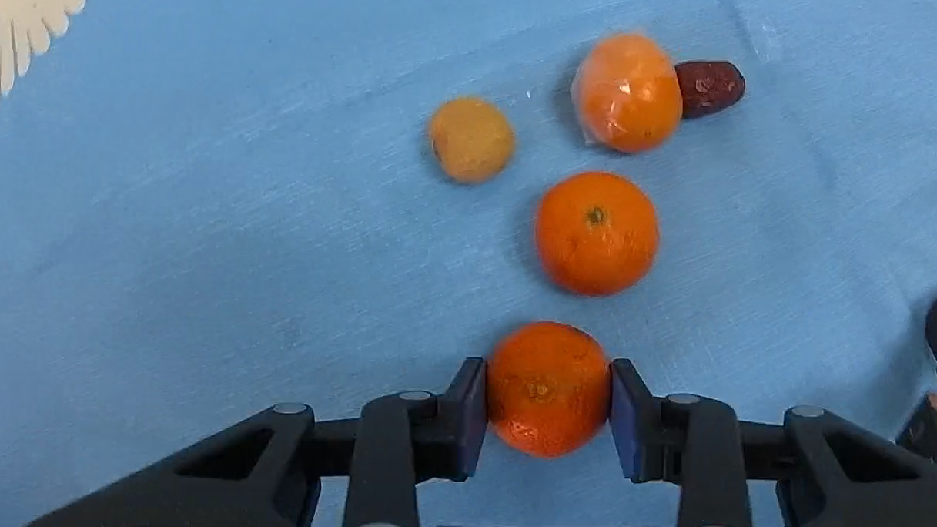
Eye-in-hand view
Turned a quarter turn counterclockwise, would the wrapped mandarin @ (629, 92) sit above the small yellow fruit @ (470, 139) in the picture? Answer: yes
If a detector's box for the wrapped mandarin @ (629, 92) landed squarely on the small yellow fruit @ (470, 139), is the box displaced to the right or left of where it belongs? Answer: left
